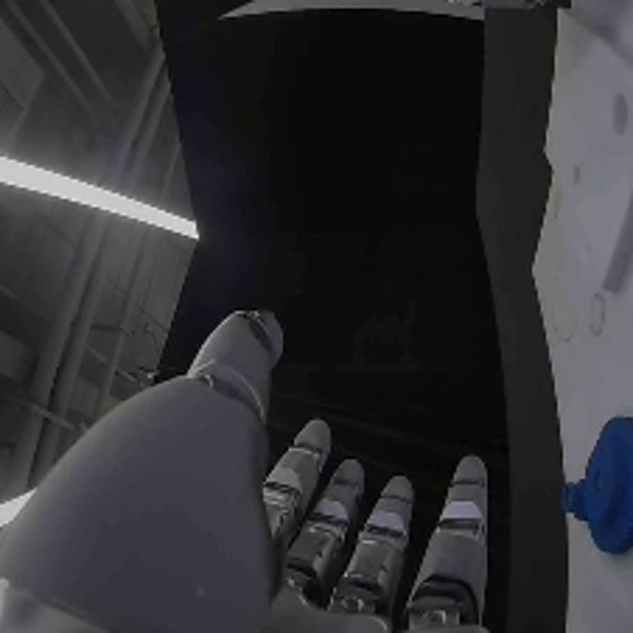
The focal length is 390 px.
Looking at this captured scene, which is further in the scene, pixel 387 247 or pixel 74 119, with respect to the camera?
pixel 74 119

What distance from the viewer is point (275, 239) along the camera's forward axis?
1614 millimetres

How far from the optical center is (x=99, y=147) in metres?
2.102

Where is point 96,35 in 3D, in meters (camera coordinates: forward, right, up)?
(1.899, -1.256, 1.473)

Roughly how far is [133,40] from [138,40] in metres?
0.039

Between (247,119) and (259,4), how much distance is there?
0.345 meters

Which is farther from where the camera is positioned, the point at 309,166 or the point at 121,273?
the point at 121,273

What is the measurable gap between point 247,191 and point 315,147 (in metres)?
0.333

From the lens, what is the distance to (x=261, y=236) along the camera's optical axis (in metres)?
1.640

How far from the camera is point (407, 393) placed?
3.942 feet

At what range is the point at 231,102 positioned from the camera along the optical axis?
131.8cm

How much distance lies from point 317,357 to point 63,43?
2046 mm

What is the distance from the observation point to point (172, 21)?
1.165 meters

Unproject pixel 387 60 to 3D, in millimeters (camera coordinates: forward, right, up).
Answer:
(1141, 257, 636)

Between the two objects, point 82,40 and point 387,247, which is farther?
point 82,40

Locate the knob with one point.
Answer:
(611, 485)

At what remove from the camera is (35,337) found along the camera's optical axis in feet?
6.323

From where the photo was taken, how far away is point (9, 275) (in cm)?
169.0
